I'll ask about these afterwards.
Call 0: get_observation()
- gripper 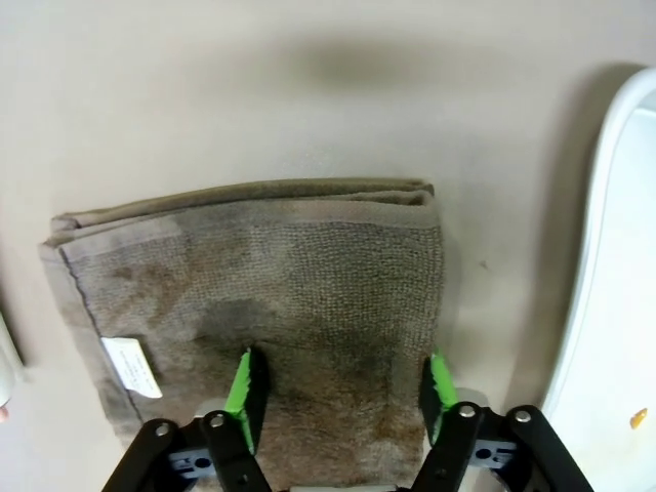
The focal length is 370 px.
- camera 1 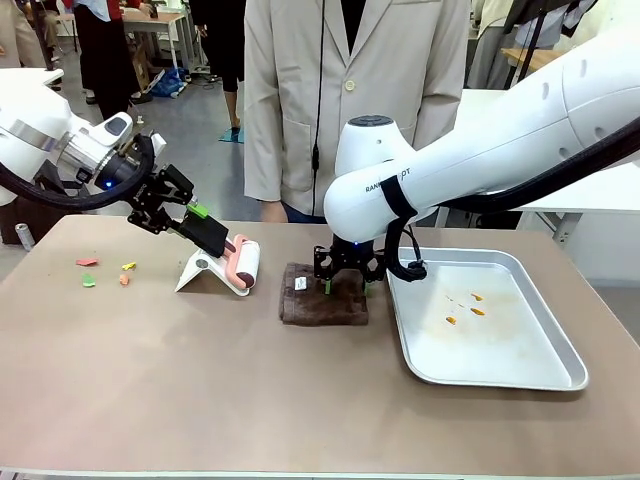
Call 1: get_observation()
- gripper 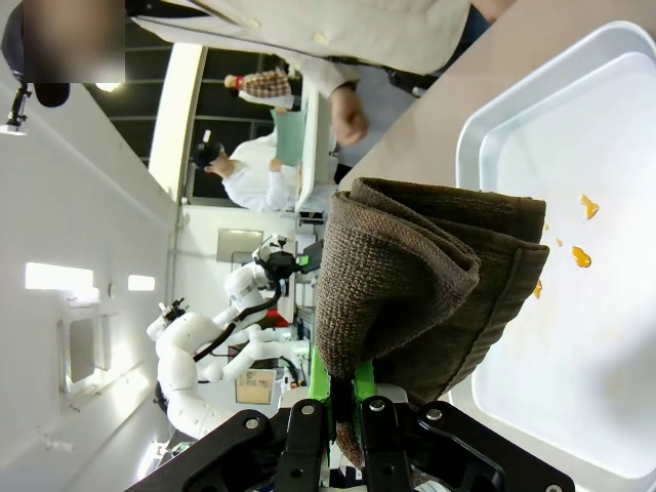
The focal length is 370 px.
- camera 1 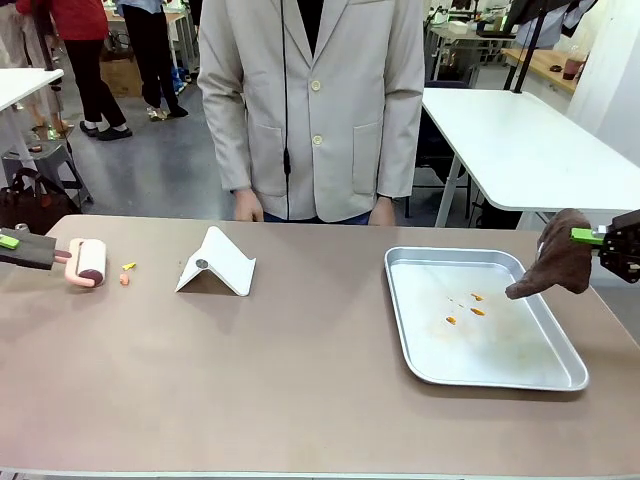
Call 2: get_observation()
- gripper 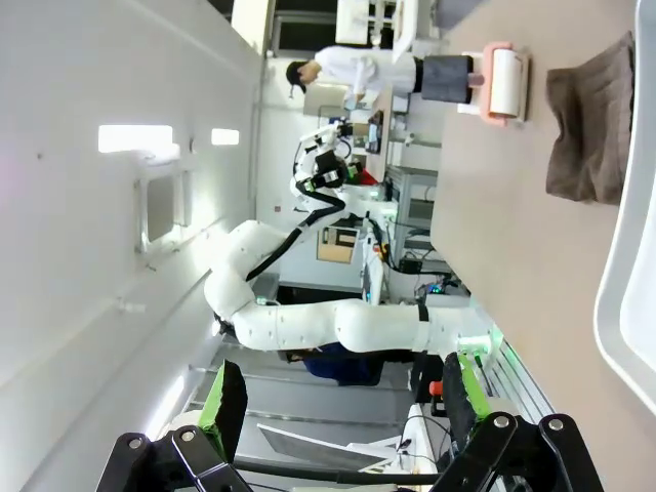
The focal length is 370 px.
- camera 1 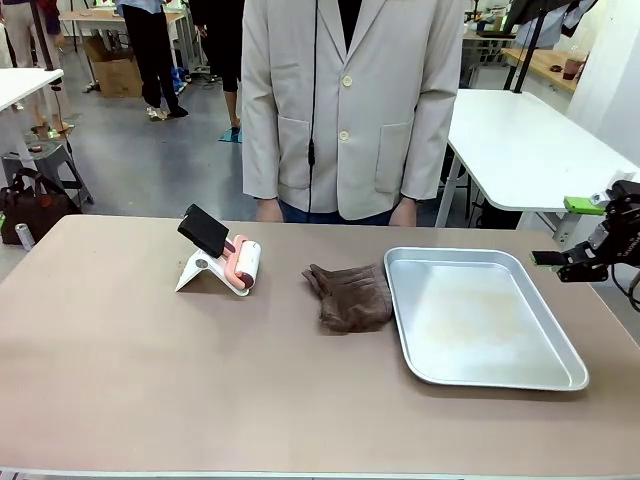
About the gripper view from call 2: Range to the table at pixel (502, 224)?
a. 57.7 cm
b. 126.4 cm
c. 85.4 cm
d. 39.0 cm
a

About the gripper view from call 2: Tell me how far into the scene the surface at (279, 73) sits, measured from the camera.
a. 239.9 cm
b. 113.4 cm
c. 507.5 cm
c

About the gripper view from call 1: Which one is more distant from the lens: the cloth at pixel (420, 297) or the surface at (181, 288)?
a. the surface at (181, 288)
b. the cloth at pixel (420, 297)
a

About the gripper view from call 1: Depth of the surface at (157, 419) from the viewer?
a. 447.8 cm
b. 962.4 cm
a

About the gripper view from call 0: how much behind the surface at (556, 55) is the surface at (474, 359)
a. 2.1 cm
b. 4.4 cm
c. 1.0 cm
b

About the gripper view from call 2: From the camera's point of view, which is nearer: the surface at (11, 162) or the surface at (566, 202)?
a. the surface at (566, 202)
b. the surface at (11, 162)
a

